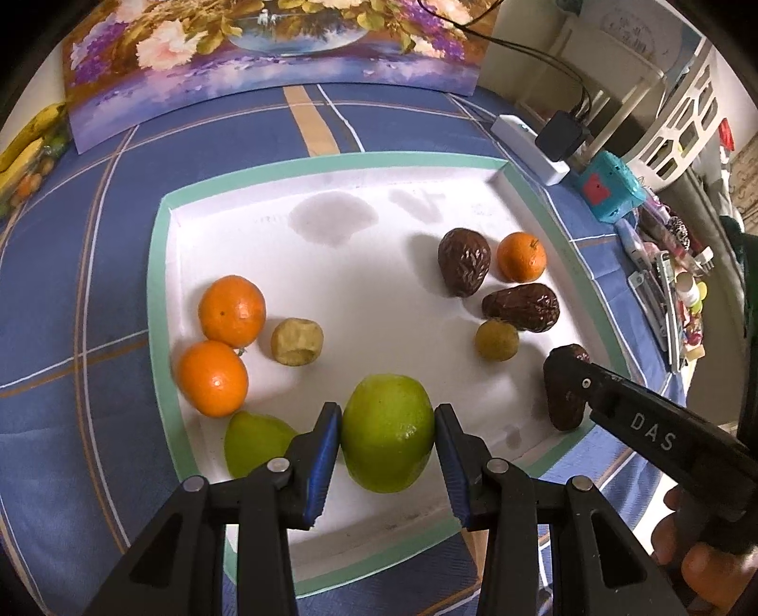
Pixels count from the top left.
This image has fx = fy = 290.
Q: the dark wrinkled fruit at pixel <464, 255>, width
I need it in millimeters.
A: 33
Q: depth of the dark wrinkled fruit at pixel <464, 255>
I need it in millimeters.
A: 169
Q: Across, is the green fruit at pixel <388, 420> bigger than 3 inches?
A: No.
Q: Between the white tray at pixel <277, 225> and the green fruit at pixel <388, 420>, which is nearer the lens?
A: green fruit
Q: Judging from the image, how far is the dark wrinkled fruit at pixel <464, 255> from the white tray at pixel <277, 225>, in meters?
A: 0.122
